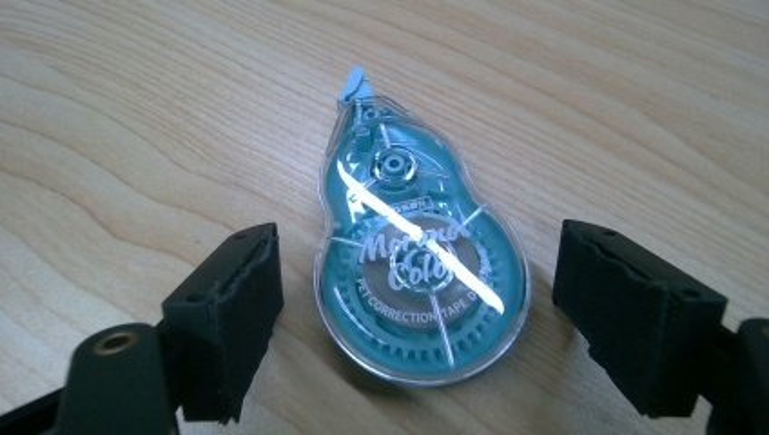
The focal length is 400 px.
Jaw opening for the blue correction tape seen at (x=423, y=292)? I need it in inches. 1.9 inches.
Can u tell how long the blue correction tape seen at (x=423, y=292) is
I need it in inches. 2.7 inches.
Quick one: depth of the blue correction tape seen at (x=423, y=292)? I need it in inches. 3.5 inches.
